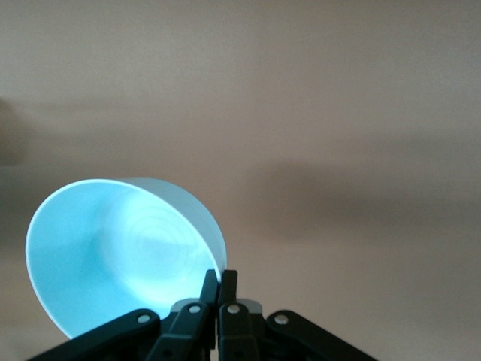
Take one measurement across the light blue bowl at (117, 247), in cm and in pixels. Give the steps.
True size ~ 11.0 cm
Opposite edges: (27, 270), (218, 227)
Apparent size = sqrt((218 - 27)**2 + (270 - 227)**2) = 196 px
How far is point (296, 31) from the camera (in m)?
0.380
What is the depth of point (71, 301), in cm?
17.6
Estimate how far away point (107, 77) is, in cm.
43.6
